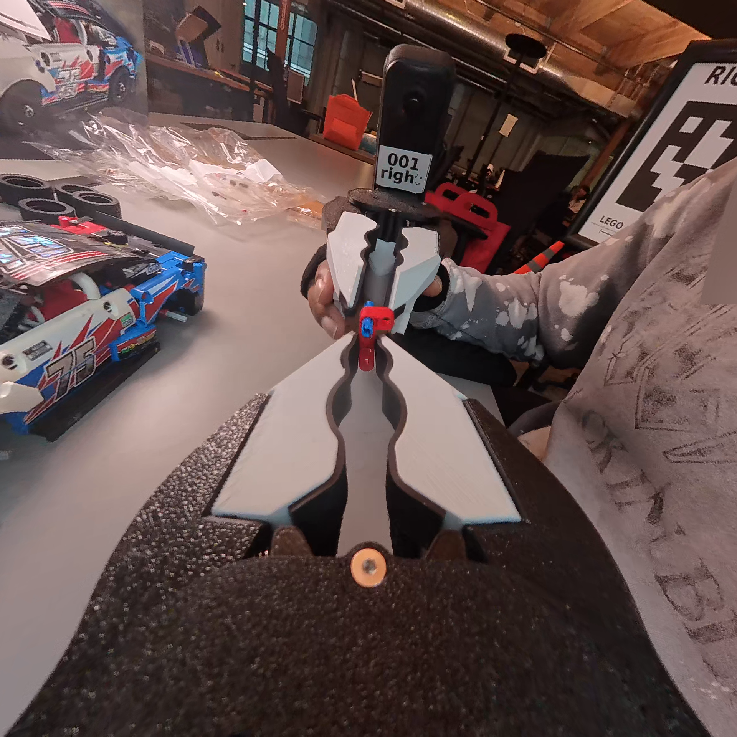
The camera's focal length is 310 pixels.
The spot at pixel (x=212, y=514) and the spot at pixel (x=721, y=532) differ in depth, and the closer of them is the spot at pixel (x=212, y=514).
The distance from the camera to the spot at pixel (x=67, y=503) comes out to 156 mm.
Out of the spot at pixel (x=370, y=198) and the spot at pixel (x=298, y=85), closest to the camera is the spot at pixel (x=370, y=198).
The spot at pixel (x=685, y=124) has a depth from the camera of 489 mm.
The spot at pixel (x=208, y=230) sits 451 mm from the camera.
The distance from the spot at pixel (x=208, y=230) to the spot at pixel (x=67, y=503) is 408 mm.
